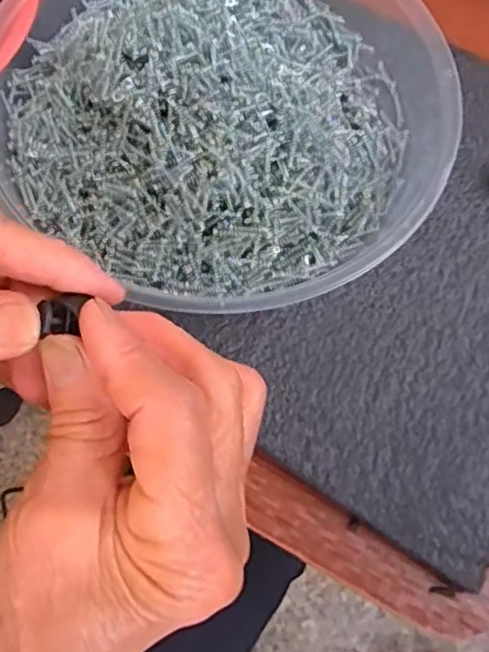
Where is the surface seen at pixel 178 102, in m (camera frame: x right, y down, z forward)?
(-0.032, -0.107, 0.287)

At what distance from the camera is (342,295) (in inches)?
12.30

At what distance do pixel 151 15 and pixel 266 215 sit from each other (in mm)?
113

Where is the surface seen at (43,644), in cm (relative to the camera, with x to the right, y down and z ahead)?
(-5.4, 8.1, 17.1)

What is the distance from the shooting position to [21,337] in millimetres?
193

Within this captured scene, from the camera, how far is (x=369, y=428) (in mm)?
294

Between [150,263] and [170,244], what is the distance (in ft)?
0.042

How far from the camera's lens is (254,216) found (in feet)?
0.981

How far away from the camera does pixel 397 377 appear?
30.3cm

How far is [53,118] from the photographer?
0.984 feet

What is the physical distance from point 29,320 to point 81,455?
0.044 meters

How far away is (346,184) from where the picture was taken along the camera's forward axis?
1.031 ft

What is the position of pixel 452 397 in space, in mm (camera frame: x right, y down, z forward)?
(88, 28, 303)

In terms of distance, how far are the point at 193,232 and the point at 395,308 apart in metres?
0.102

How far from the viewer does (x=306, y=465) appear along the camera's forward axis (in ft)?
0.942

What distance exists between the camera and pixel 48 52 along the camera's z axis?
31.9cm

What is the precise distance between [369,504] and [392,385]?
0.052m
